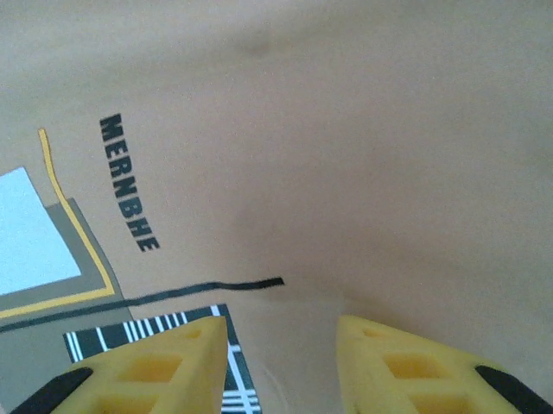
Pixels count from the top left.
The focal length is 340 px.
Looking at point (533, 40) and point (15, 204), the one further back is point (15, 204).
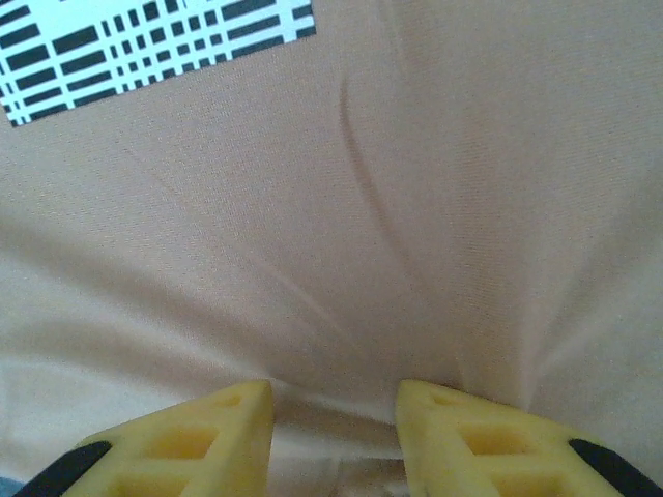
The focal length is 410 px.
Looking at point (234, 359) and point (441, 36), the one further back is point (234, 359).
